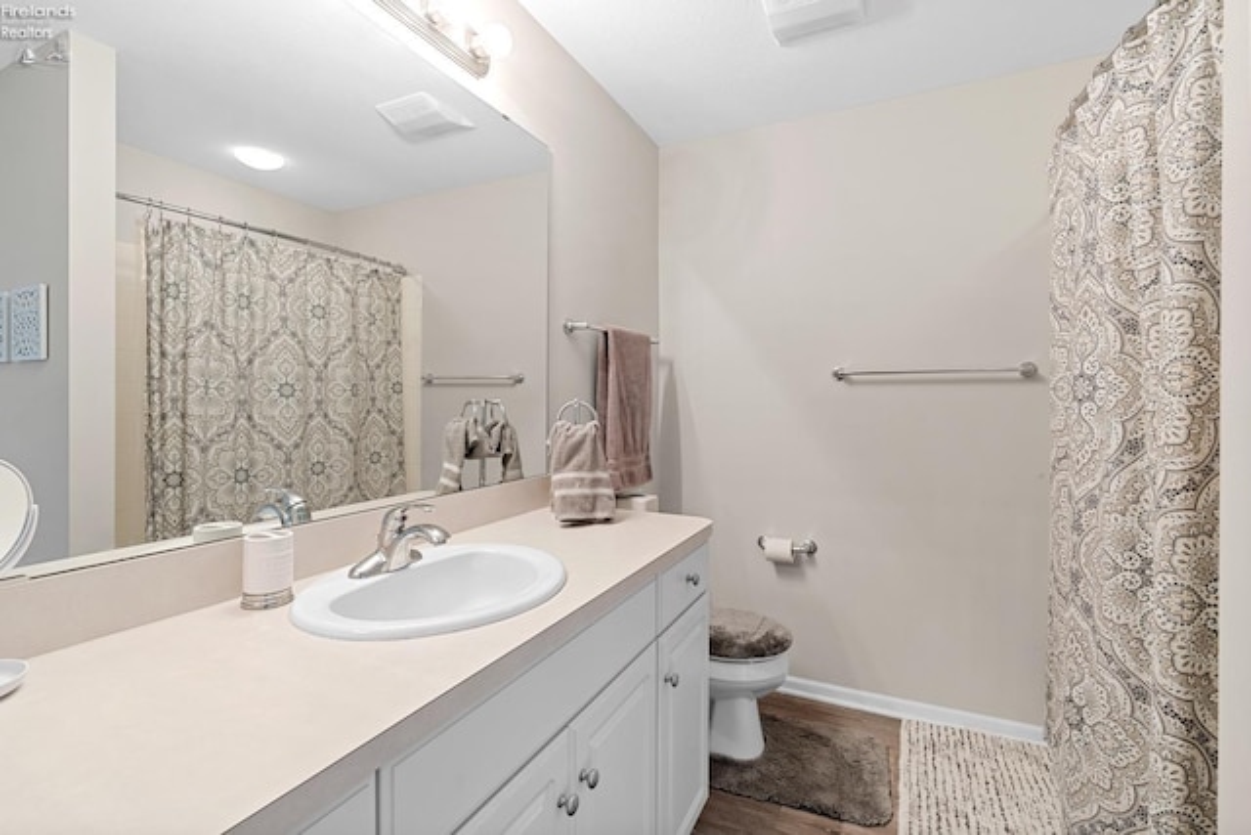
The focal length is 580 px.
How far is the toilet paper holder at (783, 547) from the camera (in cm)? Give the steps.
Edge pixels: (756, 543), (818, 549)
Actual size ~ 23.8 cm
Apparent size = sqrt((818 - 756)**2 + (549 - 543)**2) = 62 px
Depth = focal length * actual size / apparent size = 580 * 23.8 / 62 = 222.6 cm
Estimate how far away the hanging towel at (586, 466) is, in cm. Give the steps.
Edge pixels: (574, 422), (581, 523)
Actual size ~ 28.1 cm
Apparent size = sqrt((581 - 574)**2 + (523 - 422)**2) = 101 px
Depth = focal length * actual size / apparent size = 580 * 28.1 / 101 = 161.4 cm
